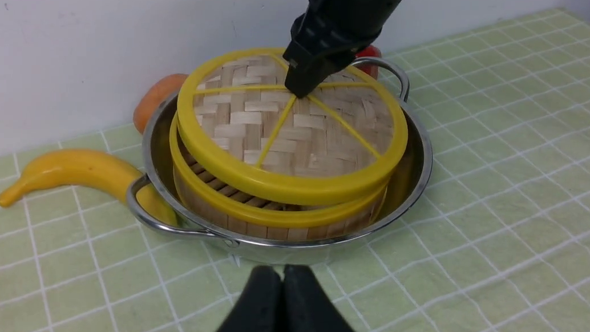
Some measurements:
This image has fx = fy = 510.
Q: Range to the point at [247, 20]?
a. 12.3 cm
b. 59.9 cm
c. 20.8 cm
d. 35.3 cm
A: b
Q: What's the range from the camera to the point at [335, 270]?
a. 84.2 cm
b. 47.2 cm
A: b
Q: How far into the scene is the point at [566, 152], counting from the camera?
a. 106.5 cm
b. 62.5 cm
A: b
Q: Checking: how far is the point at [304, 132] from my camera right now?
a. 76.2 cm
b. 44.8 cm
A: b
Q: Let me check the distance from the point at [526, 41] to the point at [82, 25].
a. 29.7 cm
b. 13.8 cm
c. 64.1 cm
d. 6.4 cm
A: c
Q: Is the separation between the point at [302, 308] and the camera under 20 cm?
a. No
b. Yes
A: b
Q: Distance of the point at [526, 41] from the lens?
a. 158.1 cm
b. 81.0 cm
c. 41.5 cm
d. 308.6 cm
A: b
